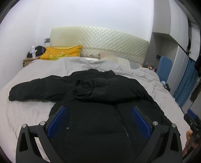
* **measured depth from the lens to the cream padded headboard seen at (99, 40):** 1.059 m
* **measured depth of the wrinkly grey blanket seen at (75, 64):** 0.672 m
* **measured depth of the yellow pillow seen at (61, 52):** 0.944 m
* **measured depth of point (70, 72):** 0.573 m
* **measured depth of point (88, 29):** 0.957 m
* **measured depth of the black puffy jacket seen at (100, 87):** 0.357 m
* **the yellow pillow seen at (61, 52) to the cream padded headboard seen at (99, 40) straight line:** 0.597 m
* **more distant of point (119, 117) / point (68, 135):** Point (119, 117)
